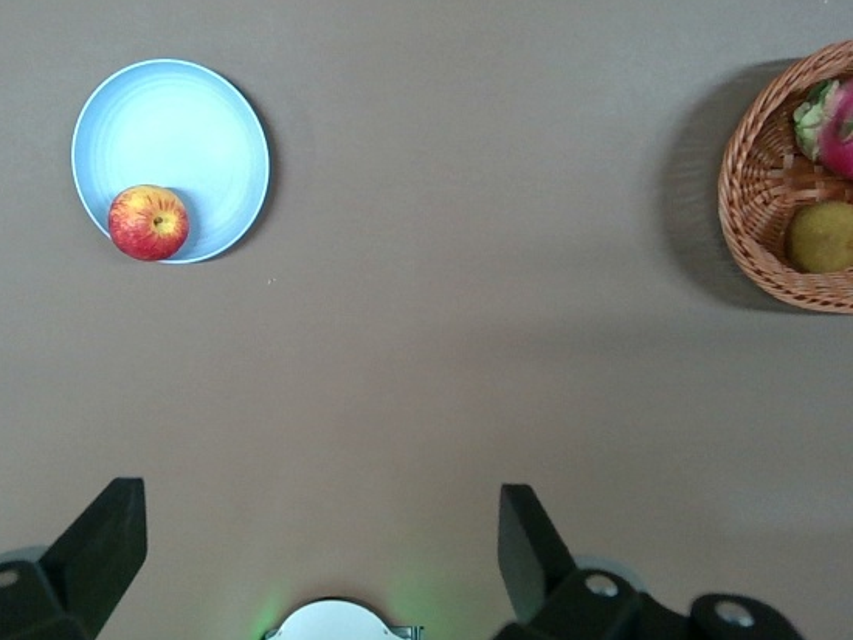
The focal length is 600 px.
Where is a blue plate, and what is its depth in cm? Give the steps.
Position in the image: (165, 124)
Endpoints: (79, 116), (262, 200)
Size in pixels = sqrt((262 - 79)^2 + (200 - 116)^2) = 201 px
Real size: about 19.9 cm
Distance = focal length * real size / size in pixels = 600 * 19.9 / 201 = 59.4 cm
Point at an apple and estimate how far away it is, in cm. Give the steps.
Position in the image: (148, 214)
Endpoints: (109, 222), (188, 222)
Size in pixels = 188 - 109 = 79 px
Real size: about 7.3 cm
Distance = focal length * real size / size in pixels = 600 * 7.3 / 79 = 55.4 cm
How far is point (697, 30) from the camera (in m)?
0.58
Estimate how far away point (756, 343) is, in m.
0.63
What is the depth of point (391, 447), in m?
0.67
